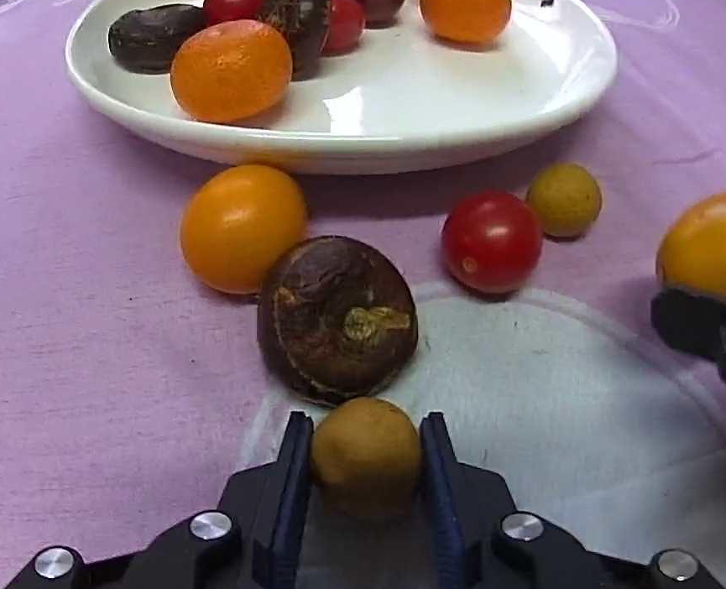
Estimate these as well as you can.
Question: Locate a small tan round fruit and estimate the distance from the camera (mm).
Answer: column 366, row 458, 104 mm

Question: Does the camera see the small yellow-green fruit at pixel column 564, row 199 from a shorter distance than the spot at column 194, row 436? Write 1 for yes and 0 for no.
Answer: 0

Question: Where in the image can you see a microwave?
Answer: microwave not visible

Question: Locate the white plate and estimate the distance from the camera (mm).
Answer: column 455, row 104, 202 mm

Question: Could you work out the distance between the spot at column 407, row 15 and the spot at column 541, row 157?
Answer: 122 mm

